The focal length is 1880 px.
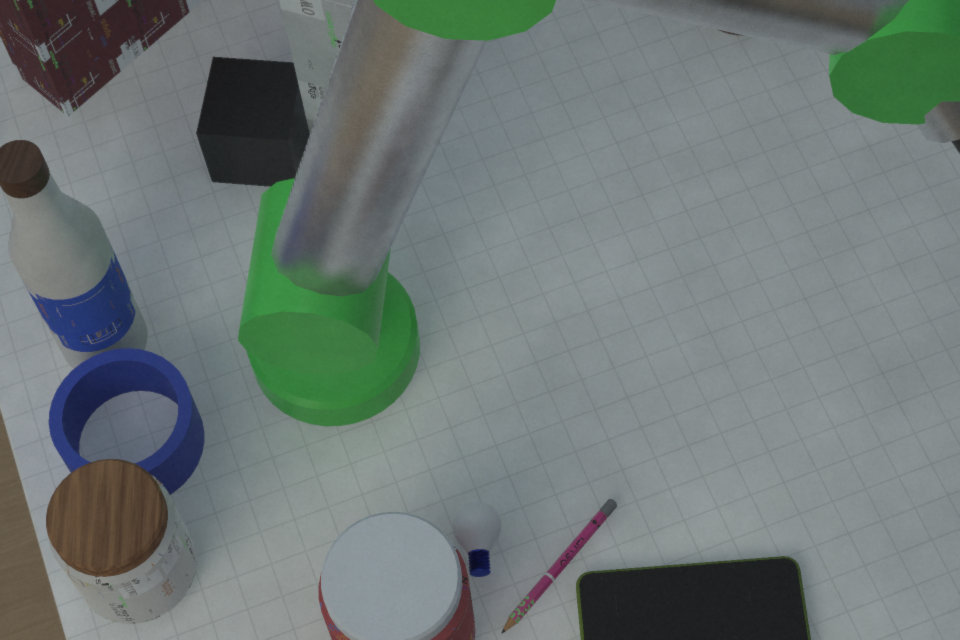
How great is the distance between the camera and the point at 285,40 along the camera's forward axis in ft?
4.63

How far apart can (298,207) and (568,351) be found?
0.27 m

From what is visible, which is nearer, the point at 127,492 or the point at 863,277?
the point at 127,492

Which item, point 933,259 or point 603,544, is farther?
point 933,259

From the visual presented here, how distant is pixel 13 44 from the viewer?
4.437 feet

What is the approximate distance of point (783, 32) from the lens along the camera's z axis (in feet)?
3.16

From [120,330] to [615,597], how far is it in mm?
370

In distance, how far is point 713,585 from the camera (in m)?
1.19

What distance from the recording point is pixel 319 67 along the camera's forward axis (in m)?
1.25

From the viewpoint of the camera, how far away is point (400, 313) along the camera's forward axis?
4.143ft

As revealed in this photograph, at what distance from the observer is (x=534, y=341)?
1288mm

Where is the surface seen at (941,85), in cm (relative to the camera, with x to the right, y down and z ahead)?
(24.9, -12.7, 101.7)

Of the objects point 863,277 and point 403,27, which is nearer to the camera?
point 403,27

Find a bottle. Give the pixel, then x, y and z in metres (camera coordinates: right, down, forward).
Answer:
[66,261], at (-0.254, -0.036, 1.159)

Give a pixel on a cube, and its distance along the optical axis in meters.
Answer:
[252,122], 1.302 meters

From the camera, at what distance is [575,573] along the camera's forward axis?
1.21 metres

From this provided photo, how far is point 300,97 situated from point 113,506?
34.2 cm

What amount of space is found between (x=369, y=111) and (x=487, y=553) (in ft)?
1.16

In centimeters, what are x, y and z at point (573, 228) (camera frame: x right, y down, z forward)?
(6.6, -6.4, 132.7)
